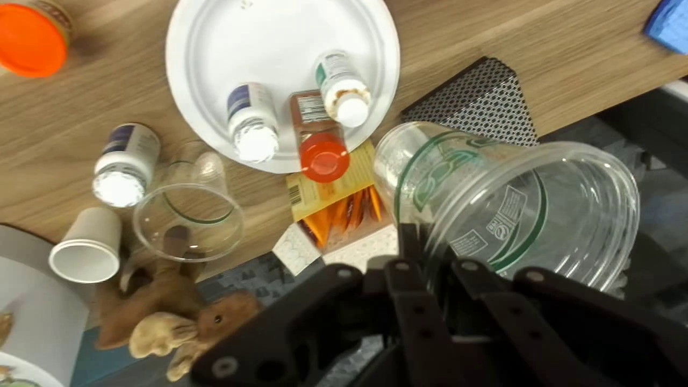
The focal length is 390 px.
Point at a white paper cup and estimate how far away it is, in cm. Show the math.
Location: (84, 256)
Edges: (82, 283), (87, 209)
Span in pixels = √((87 − 82)² + (283 − 209)²) = 74 px
Real span ≈ 8.1 cm
Depth = focal length × real span / span in pixels = 390 × 8.1 / 74 = 42.7 cm
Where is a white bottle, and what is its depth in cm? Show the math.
Location: (345, 90)
Edges: (323, 100), (361, 77)
Span in pixels = √((361 − 323)² + (100 − 77)²) = 44 px
Real span ≈ 3.8 cm
Depth = focal length × real span / span in pixels = 390 × 3.8 / 44 = 33.7 cm
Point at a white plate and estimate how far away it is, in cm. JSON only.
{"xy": [247, 41], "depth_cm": 36.8}
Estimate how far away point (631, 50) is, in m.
0.462
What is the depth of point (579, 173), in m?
0.165
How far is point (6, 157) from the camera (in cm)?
39.0
